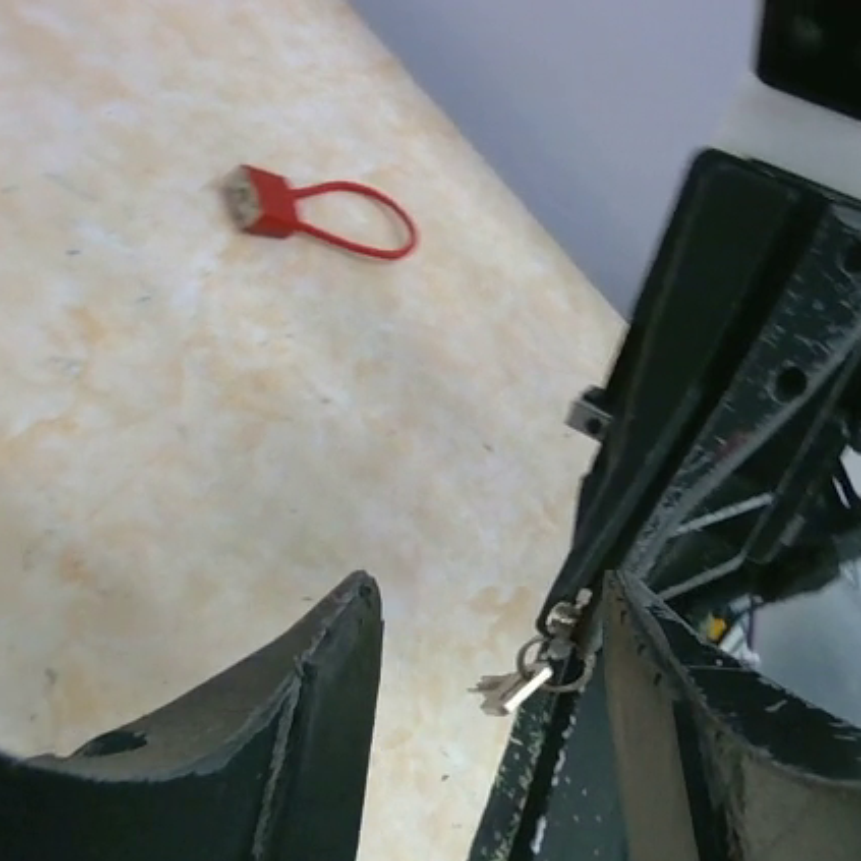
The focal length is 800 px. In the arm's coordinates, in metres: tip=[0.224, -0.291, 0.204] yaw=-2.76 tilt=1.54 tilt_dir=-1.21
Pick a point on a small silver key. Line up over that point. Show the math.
Small silver key: pixel (503, 693)
Going straight down, the gripper lands at: (142, 819)
Offset right in the picture ≈ 0.036 m
Offset up in the picture ≈ 0.005 m
Picture right, in the arm's axes = (cos(yaw), sin(yaw)) = (cos(-2.76), sin(-2.76)) = (-0.928, -0.372)
Picture up, in the arm's axes = (-sin(yaw), cos(yaw)) = (0.372, -0.928)
Move = offset right × picture right + offset up × picture up = 0.036 × (-0.928, -0.372) + 0.005 × (0.372, -0.928) = (-0.032, -0.018) m
New position = tip + move = (0.224, -0.291) + (-0.032, -0.018) = (0.192, -0.309) m
Length of the move = √((-0.032)² + (-0.018)²) = 0.037 m
Lined up to begin with (within 0.02 m)? 0.037 ≥ 0.02, so no
